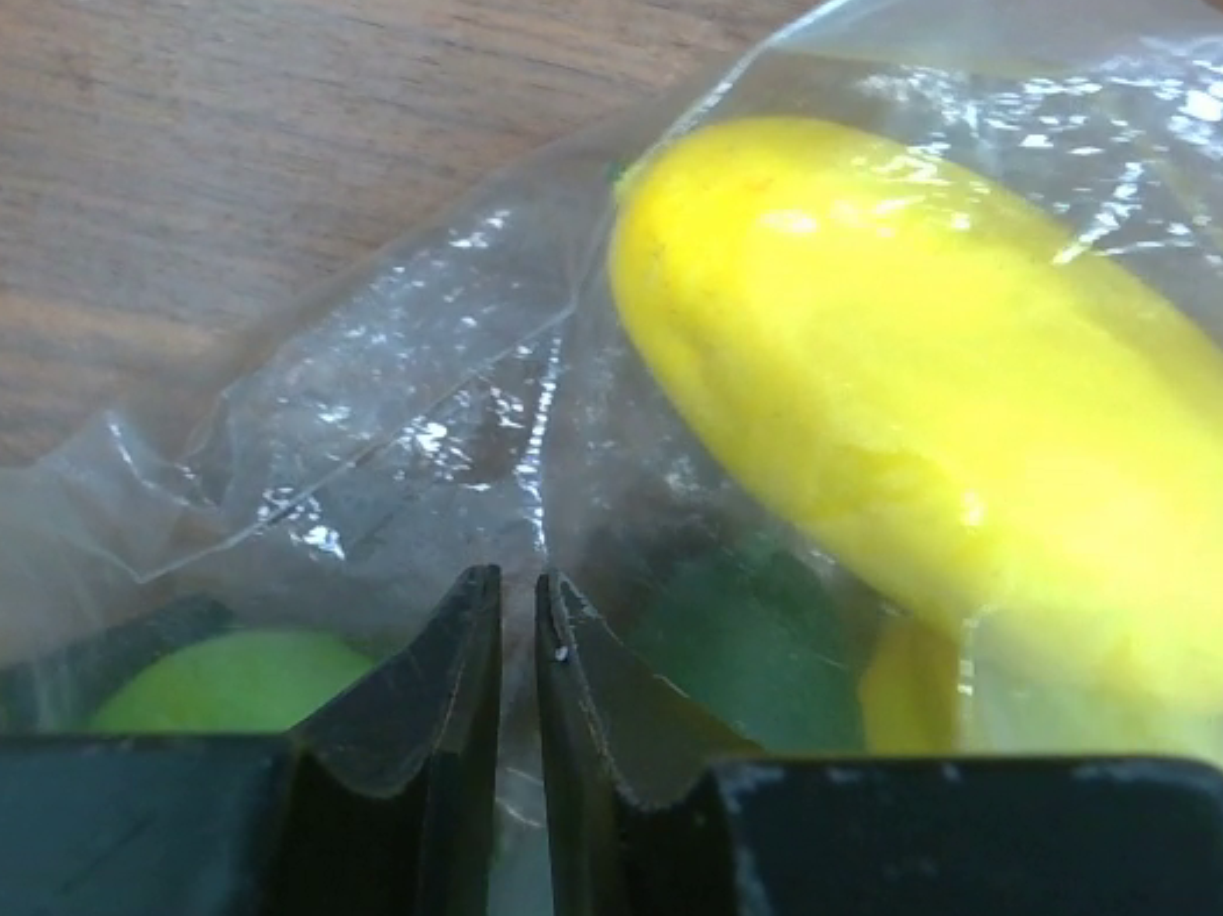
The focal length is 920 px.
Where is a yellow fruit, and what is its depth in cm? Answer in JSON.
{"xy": [940, 384], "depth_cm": 13.5}
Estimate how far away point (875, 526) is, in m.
0.14
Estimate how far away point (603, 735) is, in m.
0.08
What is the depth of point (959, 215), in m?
0.14
